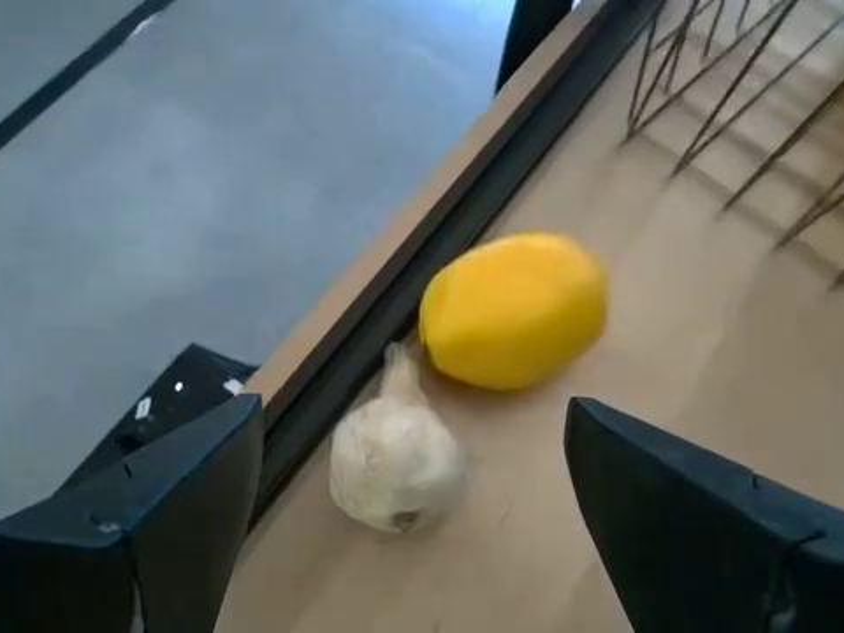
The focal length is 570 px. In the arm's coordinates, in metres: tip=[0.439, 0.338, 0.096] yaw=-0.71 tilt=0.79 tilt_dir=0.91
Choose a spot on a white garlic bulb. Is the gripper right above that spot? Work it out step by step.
White garlic bulb: at (394, 461)
Spot straight below the gripper: (398, 477)
Error right in the picture ~ -0.001 m
Error up in the picture ~ 0.004 m
Picture right, in the arm's axes = (cos(yaw), sin(yaw)) = (cos(-0.71), sin(-0.71)) = (0.758, -0.652)
Picture up, in the arm's axes = (-sin(yaw), cos(yaw)) = (0.652, 0.758)
Move = error right * picture right + error up * picture up = -0.001 * (0.758, -0.652) + 0.004 * (0.652, 0.758) = (0.002, 0.004) m
Goal = tip + move = (0.439, 0.338) + (0.002, 0.004) = (0.441, 0.342) m
Length of the move = sqrt(0.002**2 + 0.004**2) = 0.004 m
Lined up (within 0.02 m)? 0.004 < 0.02, so yes
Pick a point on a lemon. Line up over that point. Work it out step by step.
Lemon: at (514, 312)
Spot straight below the gripper: (398, 477)
Error right in the picture ~ 0.039 m
Error up in the picture ~ 0.052 m
Picture right, in the arm's axes = (cos(yaw), sin(yaw)) = (cos(-0.71), sin(-0.71)) = (0.758, -0.652)
Picture up, in the arm's axes = (-sin(yaw), cos(yaw)) = (0.652, 0.758)
Move = error right * picture right + error up * picture up = 0.039 * (0.758, -0.652) + 0.052 * (0.652, 0.758) = (0.063, 0.014) m
Goal = tip + move = (0.439, 0.338) + (0.063, 0.014) = (0.502, 0.352) m
Length of the move = sqrt(0.063**2 + 0.014**2) = 0.065 m
Lined up to begin with (within 0.02 m)? 0.065 >= 0.02, so no
